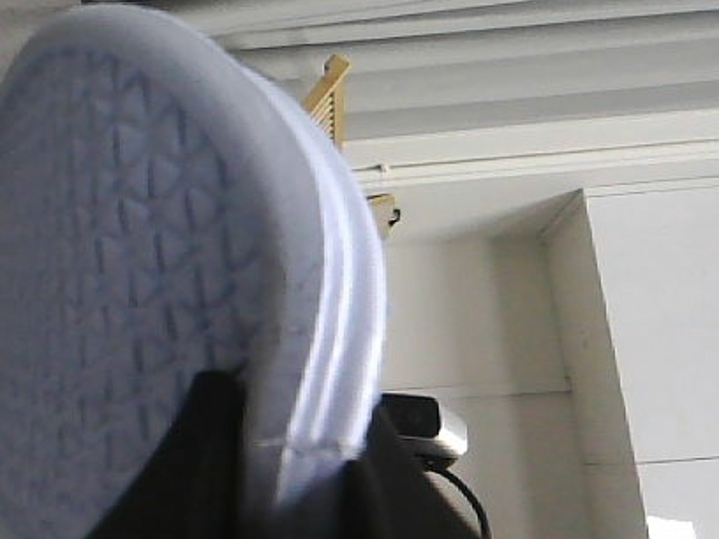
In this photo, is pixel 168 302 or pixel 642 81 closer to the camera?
pixel 168 302

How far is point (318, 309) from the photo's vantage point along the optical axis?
10.2 centimetres

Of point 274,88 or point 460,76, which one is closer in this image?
point 274,88

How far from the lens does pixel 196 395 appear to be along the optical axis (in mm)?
107

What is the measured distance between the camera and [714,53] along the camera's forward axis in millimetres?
1306

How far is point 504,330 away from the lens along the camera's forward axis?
76.08 inches

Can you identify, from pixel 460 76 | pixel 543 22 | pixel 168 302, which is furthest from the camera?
pixel 460 76

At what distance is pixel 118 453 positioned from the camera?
17.6 centimetres

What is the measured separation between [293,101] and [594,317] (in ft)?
5.208

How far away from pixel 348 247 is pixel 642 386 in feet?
5.061

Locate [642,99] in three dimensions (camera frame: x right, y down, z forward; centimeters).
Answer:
(44.5, -27.0, 140.8)

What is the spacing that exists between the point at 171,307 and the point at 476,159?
4.506 ft

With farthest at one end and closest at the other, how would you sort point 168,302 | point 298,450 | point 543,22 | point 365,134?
point 365,134
point 543,22
point 168,302
point 298,450

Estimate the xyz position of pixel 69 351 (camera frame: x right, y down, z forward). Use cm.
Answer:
(-6.4, 1.8, 19.0)

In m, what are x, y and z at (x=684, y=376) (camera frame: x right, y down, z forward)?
(0.545, 0.176, 1.552)

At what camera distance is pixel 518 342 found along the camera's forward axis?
192.5 cm

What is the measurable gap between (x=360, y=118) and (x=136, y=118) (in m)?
1.247

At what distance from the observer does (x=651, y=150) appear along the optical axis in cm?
149.8

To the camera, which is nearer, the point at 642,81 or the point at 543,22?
the point at 543,22

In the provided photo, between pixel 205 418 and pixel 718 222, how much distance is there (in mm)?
1623

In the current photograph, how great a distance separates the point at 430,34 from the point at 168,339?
0.989 metres

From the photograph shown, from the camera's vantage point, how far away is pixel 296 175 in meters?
0.112

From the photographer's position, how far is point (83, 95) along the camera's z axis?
0.174 meters
